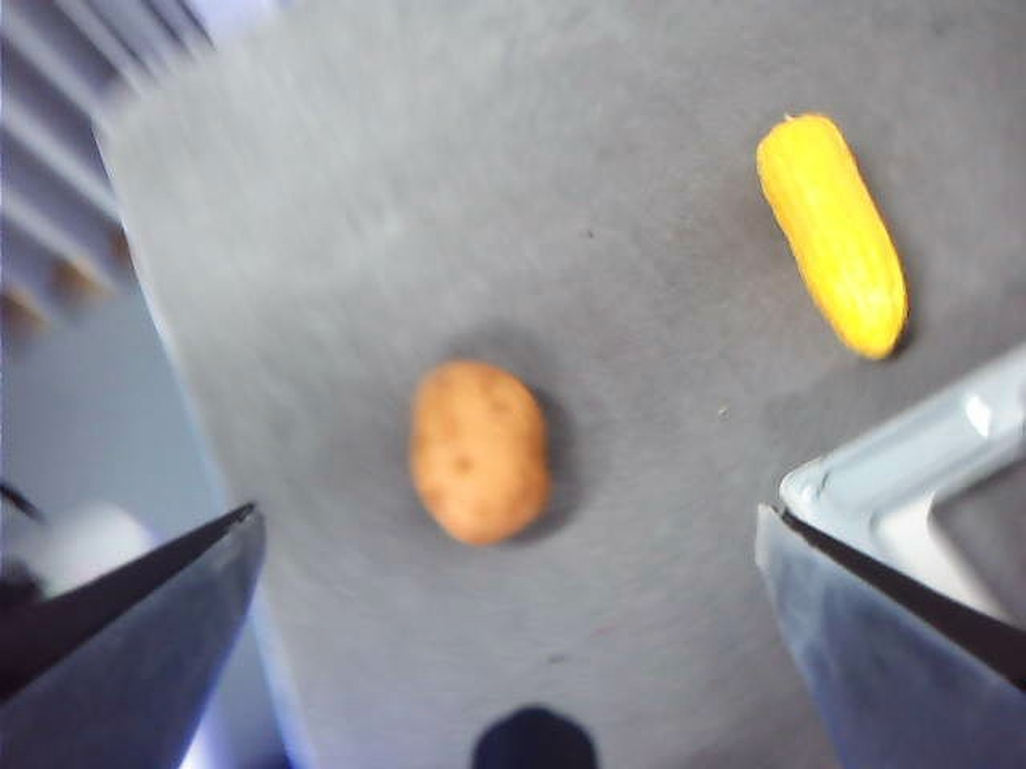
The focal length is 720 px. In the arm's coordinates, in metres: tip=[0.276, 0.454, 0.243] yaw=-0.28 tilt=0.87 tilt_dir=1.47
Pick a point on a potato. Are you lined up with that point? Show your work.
Potato: pixel (478, 447)
Going straight down, the gripper lands at: (613, 659)
Offset right in the picture ≈ -0.051 m
Offset up in the picture ≈ 0.080 m
Picture right, in the arm's axes = (cos(yaw), sin(yaw)) = (cos(-0.28), sin(-0.28)) = (0.961, -0.276)
Picture up, in the arm's axes = (-sin(yaw), cos(yaw)) = (0.276, 0.961)
Move = offset right * picture right + offset up * picture up = -0.051 * (0.961, -0.276) + 0.080 * (0.276, 0.961) = (-0.027, 0.091) m
Goal = tip + move = (0.276, 0.454) + (-0.027, 0.091) = (0.249, 0.545) m
Distance to move = sqrt((-0.027)^2 + 0.091^2) = 0.095 m
Lined up (within 0.02 m)? 0.095 >= 0.02, so no
